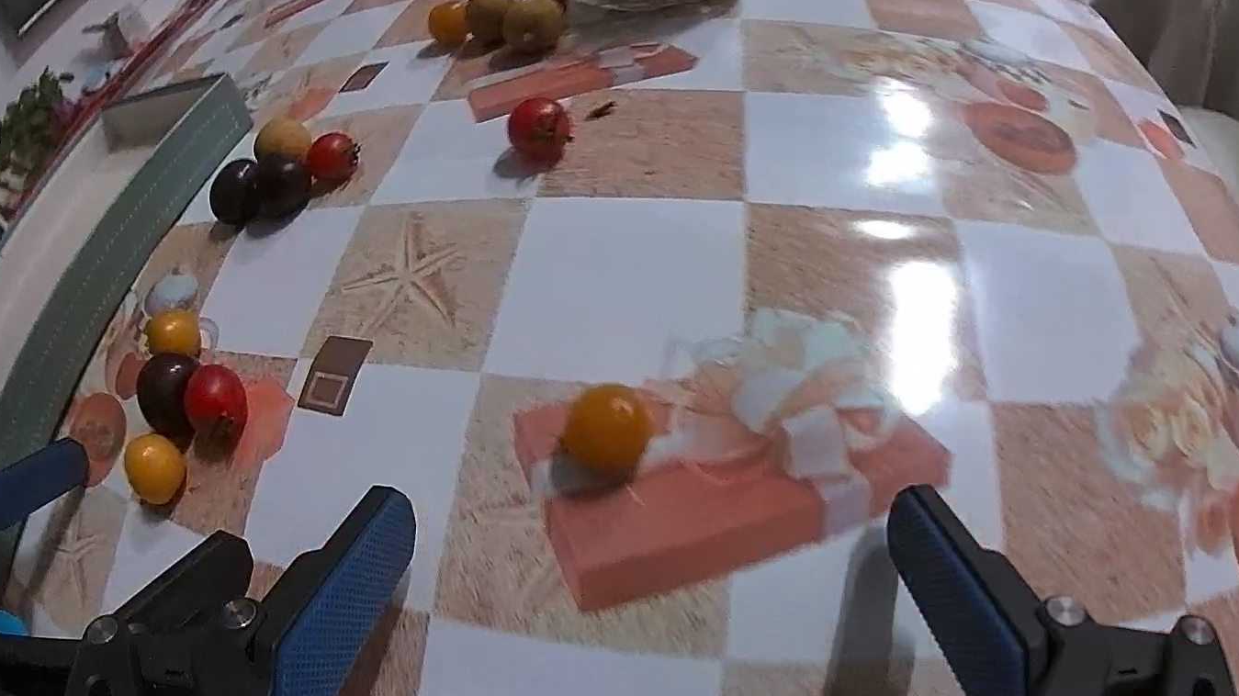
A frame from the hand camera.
Operator: Teleop here, how wide is the orange fruit located at (x=609, y=427) so I can set the jaws? (Unit: m) Leave out the unit.
Robot: 0.018
Operator: How far back from the lens is the red tomato located at (x=537, y=129)? (Unit: m) Leave out the unit.
Robot: 0.173
Operator: At what distance from the camera does the orange fruit located at (x=609, y=427) appear? (Unit: m) Leave out the unit.
Robot: 0.116
